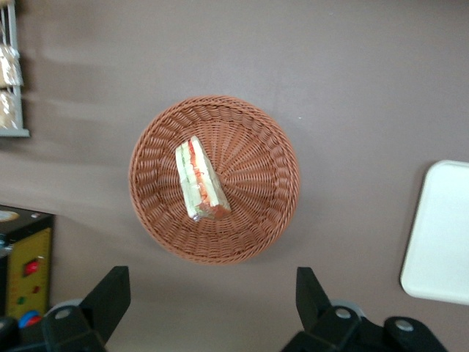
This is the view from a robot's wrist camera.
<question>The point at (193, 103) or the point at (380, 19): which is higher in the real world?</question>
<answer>point at (193, 103)</answer>
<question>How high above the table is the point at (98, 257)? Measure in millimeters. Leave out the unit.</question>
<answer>0</answer>
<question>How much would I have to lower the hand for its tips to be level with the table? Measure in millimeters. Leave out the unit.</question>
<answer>377</answer>
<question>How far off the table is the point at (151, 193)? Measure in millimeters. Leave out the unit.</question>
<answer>21</answer>
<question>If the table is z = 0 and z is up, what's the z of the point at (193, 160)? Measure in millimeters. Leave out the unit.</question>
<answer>67</answer>
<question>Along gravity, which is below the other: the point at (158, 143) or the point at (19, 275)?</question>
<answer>point at (158, 143)</answer>
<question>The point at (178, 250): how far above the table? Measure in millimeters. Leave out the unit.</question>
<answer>55</answer>
